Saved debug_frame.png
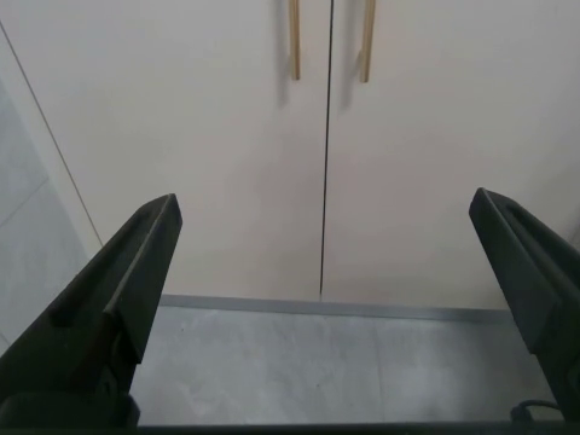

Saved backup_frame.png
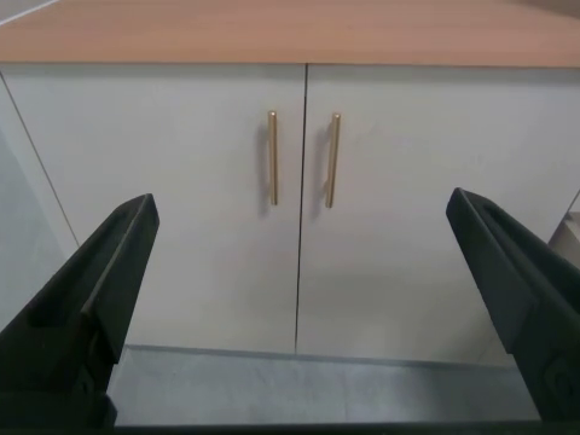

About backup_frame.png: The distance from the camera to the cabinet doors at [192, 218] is 64 centimetres.
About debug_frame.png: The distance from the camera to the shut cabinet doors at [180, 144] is 56 centimetres.
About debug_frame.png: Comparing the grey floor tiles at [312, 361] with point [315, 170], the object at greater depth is the grey floor tiles at [312, 361].
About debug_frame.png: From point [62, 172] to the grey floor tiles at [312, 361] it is 57 centimetres.
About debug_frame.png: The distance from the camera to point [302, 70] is 48 centimetres.
